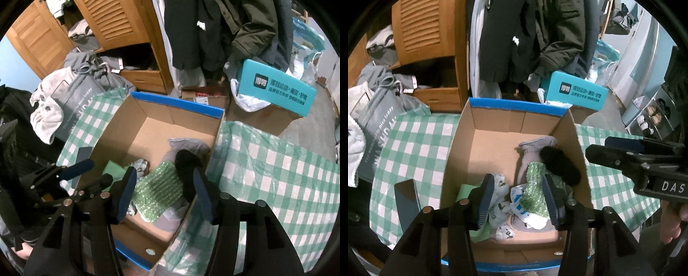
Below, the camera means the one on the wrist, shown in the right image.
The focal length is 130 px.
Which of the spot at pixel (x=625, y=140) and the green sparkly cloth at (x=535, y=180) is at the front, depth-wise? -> The spot at pixel (x=625, y=140).
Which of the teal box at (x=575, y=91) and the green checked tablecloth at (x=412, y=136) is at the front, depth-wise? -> The green checked tablecloth.
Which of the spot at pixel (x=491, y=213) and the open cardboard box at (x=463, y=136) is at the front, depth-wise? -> The spot at pixel (x=491, y=213).
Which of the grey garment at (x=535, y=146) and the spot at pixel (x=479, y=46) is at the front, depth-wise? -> The grey garment at (x=535, y=146).
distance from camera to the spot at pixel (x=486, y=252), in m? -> 0.174 metres.
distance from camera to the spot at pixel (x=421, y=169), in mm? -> 270 millimetres.
